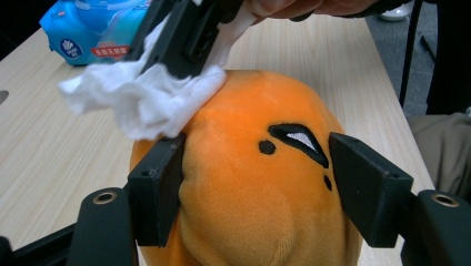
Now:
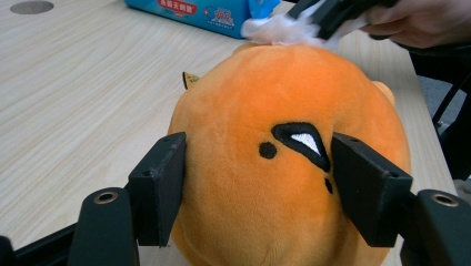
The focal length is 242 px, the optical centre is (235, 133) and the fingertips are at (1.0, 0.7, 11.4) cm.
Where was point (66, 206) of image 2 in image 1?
out of view
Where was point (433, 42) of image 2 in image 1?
[365, 4]
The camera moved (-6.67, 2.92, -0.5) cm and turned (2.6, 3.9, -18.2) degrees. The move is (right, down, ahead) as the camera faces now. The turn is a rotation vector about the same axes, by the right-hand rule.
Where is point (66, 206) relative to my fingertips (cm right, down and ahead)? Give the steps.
In image 1: out of view, so can't triangulate
Depth by eye ~ 15.2 cm
Right of the camera ~ -10.8 cm
Down from the camera ~ 4.7 cm
From the fingertips = (right, down, depth) - fingertips = (-10.8, 4.7, 15.2) - (1.0, 0.7, 11.4) = (-11.8, 4.0, 3.8) cm
Would closing now pinch that exact spot? no
